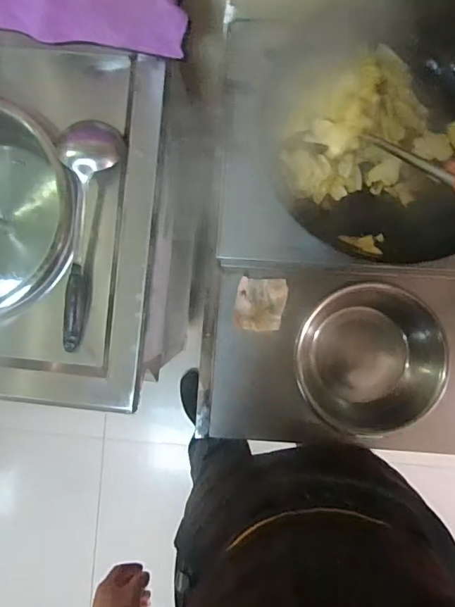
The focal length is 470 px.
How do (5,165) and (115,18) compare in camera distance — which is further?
(5,165)

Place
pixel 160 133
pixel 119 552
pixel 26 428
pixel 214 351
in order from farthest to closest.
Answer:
pixel 26 428 → pixel 119 552 → pixel 214 351 → pixel 160 133

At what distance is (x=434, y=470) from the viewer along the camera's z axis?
887 millimetres

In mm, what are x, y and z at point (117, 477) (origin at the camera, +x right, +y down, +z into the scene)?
(-358, 569, 1535)

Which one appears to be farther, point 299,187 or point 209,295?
point 209,295

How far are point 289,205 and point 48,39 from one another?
1.369ft

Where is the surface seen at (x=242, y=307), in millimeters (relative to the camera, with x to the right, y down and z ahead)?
(28, 7, 864)

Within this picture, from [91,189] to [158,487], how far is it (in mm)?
1226

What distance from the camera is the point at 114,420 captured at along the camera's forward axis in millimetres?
1526

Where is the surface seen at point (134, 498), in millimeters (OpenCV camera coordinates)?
(-311, 650, 1564)

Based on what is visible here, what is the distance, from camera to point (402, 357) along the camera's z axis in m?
0.961

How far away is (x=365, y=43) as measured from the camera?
70.8cm

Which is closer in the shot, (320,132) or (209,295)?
(320,132)

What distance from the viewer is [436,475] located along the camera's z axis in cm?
88.4

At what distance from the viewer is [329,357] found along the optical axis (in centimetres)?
93.5

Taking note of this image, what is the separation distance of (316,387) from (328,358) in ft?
0.213

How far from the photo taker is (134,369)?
691mm

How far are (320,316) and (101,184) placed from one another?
43.7 centimetres

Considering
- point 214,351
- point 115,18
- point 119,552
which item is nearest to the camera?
point 115,18

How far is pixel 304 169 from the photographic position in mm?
708

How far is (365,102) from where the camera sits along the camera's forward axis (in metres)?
0.640

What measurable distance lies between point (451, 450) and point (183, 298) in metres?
0.718

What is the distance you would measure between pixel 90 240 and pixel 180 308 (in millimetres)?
531
